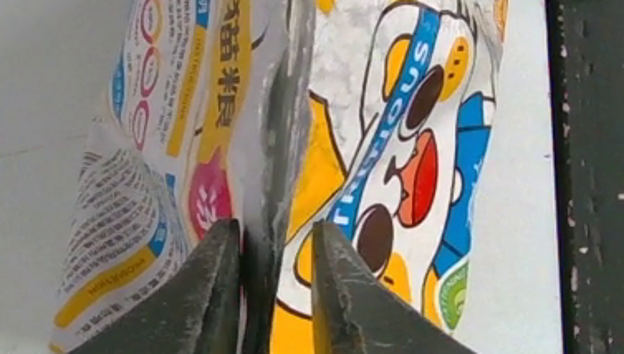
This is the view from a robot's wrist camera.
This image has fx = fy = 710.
[request] Tell me how far into the scene the surface at 604,90 sits, measured from the camera. Give it in centimeters.
[reply] about 42.1 cm
[request] What depth would a depth sensor at the camera report for the surface at 623,86? Give it in centimeters.
[reply] about 42.1 cm
[request] Estimate depth: the surface at 146,339. Give it in centimeters.
[reply] about 8.4 cm
[request] distance camera the surface at 558,313
Give it in centimeters.
[reply] about 42.3 cm
[request] Depth reading at the surface at 264,114? Give it in centimeters.
[reply] about 13.9 cm
[request] The surface at 583,43 — depth? Give it in centimeters.
[reply] about 42.1 cm
[request] How far off is the surface at 598,318 from whoever took this picture? Give it in centimeters.
[reply] about 42.2 cm
[request] Please determine how far apart the surface at 623,86 and the surface at 558,313 are. Give it in centimeters.
[reply] about 13.8 cm
